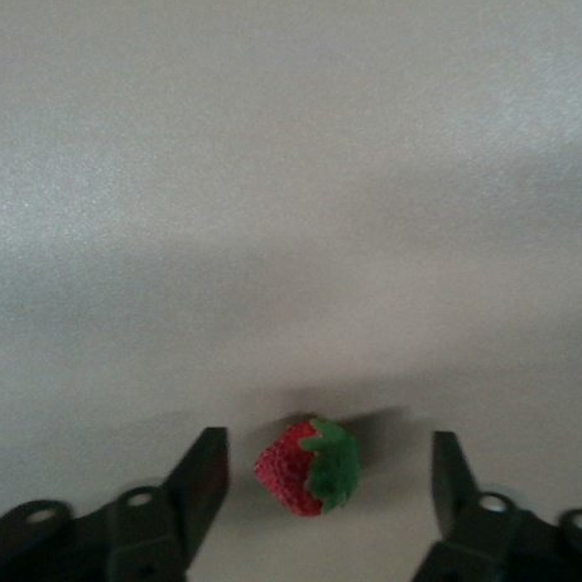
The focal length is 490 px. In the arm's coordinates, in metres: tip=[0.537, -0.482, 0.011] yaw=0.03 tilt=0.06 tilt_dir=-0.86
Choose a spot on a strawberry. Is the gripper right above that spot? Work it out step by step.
Strawberry: pixel (309, 466)
Spot straight below the gripper: (329, 469)
Offset right in the image ≈ -0.006 m
Offset up in the image ≈ 0.005 m
Image right, in the arm's axes = (cos(yaw), sin(yaw)) = (cos(0.03), sin(0.03)) = (1.000, 0.030)
Image up, in the arm's axes = (-sin(yaw), cos(yaw)) = (-0.030, 1.000)
Move = offset right · image right + offset up · image up = -0.006 · (1.000, 0.030) + 0.005 · (-0.030, 1.000) = (-0.006, 0.005) m
Goal = tip + move = (0.537, -0.482) + (-0.006, 0.005) = (0.531, -0.477) m
Length of the move = √((-0.006)² + 0.005²) = 0.008 m
Lined up (within 0.02 m)? 0.008 < 0.02, so yes
